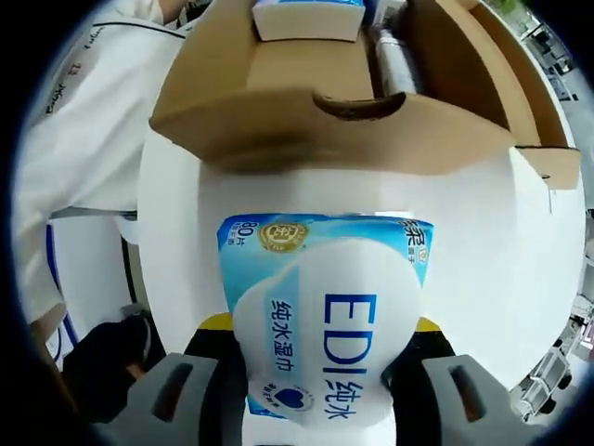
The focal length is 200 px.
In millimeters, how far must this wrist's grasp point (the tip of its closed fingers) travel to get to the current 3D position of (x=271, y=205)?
83

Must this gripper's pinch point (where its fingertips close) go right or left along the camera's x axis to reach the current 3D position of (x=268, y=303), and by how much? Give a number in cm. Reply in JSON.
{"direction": "left", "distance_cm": 2.7}

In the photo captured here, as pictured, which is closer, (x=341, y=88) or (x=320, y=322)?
(x=320, y=322)

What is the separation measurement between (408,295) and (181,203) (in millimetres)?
177

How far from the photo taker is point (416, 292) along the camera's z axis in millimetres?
60

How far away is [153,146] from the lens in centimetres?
14.2

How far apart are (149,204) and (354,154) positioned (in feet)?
0.627

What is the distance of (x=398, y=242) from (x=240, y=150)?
8.6cm

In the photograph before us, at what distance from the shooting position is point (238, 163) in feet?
0.370

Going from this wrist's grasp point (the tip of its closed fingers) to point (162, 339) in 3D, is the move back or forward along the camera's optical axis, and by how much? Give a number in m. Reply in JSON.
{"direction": "forward", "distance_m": 0.021}

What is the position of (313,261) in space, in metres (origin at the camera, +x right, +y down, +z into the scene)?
(0.000, 0.012, 0.065)

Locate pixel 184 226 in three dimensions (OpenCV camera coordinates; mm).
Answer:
(-112, 0, 144)

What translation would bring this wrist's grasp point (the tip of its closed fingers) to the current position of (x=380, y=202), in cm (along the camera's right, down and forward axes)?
(3.9, -7.3, 1.1)

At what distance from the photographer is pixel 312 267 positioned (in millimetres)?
65

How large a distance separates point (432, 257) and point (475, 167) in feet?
0.337

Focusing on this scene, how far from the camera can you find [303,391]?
0.203ft

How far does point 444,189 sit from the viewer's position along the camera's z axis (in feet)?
0.451

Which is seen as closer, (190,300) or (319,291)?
(319,291)

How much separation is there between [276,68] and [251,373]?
0.218 meters

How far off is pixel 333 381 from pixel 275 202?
0.392ft

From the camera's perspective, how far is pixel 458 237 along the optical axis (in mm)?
139

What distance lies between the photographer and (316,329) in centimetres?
6.2

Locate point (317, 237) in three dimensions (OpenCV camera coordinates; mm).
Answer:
(2, 4, 71)

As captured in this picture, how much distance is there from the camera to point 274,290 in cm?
6.6

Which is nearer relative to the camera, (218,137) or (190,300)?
(218,137)
